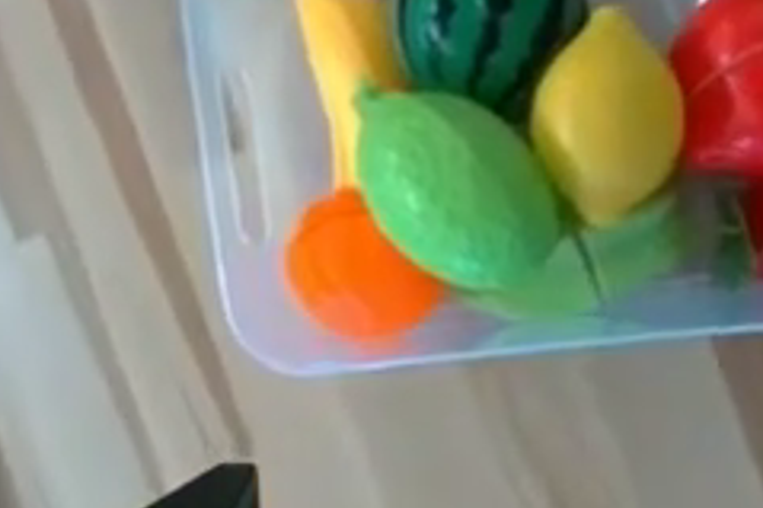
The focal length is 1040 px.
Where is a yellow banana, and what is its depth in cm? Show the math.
Position in the image: (343, 14)
Endpoints: (318, 85), (400, 68)
Span in the image = sqrt((400 - 318)^2 + (85 - 68)^2) = 84 px
Actual span: about 2.8 cm
Depth = focal length * actual span / span in the image = 1040 * 2.8 / 84 = 34.7 cm
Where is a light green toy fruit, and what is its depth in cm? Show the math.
Position in the image: (454, 183)
Endpoints: (362, 190), (550, 190)
Span in the image = 550 - 362 = 188 px
Actual span: about 5.6 cm
Depth = focal length * actual span / span in the image = 1040 * 5.6 / 188 = 31.0 cm
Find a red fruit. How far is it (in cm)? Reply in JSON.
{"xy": [761, 55], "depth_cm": 28.6}
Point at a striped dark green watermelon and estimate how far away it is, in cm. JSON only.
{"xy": [490, 4], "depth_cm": 30.6}
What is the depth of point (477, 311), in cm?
36.8
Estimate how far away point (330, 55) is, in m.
0.34
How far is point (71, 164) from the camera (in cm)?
42.1
